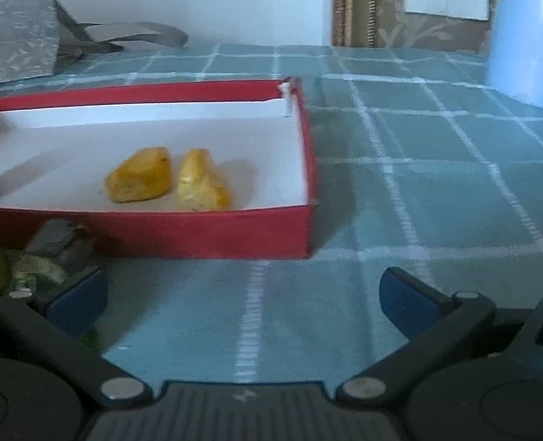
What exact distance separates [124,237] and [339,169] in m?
0.166

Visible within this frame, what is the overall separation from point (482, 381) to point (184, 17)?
84.2 centimetres

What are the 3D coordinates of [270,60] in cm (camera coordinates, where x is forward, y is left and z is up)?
(54.7, 0.0, 22.2)

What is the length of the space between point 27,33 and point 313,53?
16.87 inches

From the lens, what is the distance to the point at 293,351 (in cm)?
17.4

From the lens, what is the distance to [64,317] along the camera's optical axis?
94 millimetres

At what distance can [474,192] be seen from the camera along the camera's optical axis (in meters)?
0.276

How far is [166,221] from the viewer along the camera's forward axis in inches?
7.87

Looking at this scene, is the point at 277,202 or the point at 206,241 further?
the point at 277,202

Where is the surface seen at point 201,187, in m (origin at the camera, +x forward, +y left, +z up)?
(0.233, 0.040, 0.018)

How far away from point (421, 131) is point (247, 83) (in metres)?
0.167

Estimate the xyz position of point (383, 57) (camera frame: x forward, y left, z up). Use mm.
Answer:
(568, -171, 239)

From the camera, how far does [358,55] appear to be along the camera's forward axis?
1.905ft

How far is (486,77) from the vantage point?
48.2 cm

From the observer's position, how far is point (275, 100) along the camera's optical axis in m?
0.359

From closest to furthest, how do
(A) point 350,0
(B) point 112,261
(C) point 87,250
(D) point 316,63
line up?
(C) point 87,250, (B) point 112,261, (D) point 316,63, (A) point 350,0

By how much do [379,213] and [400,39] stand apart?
566 millimetres

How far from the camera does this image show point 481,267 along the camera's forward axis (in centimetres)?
21.4

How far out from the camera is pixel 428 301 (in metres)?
0.100

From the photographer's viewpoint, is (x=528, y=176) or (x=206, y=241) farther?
(x=528, y=176)

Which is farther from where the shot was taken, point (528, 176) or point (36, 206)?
point (528, 176)

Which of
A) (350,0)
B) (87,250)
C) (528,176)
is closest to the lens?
(87,250)

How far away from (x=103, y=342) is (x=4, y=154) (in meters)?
0.245
